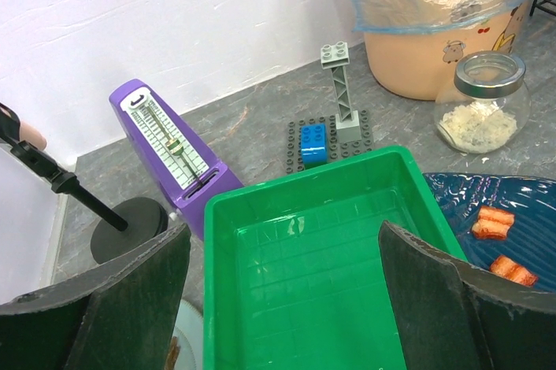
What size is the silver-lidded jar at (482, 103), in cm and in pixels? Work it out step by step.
Actual size: about 11.8 cm
Edge pixels: (482, 51), (482, 153)
Apparent size = 153 - 51 = 102 px
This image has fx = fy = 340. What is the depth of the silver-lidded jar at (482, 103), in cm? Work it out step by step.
Depth = focal length * actual size / apparent size = 340 * 11.8 / 102 = 39.3 cm
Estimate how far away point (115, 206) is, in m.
0.515
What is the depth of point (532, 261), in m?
0.324
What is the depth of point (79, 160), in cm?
64.5
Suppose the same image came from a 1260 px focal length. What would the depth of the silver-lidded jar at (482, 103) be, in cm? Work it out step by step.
Depth = focal length * actual size / apparent size = 1260 * 11.8 / 102 = 145.8 cm
